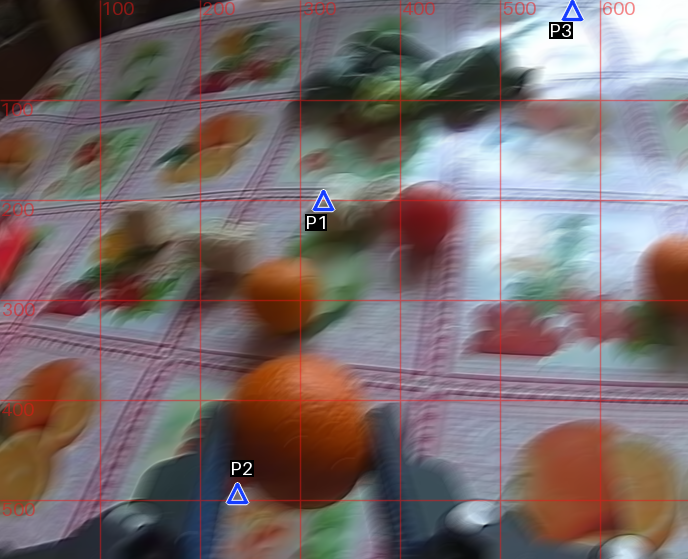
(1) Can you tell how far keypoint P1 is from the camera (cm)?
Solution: ~26.1 cm
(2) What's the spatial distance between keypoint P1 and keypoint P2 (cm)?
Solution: ~14.8 cm
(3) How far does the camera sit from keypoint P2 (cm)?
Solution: ~17.9 cm
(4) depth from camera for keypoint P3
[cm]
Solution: ~37.6 cm
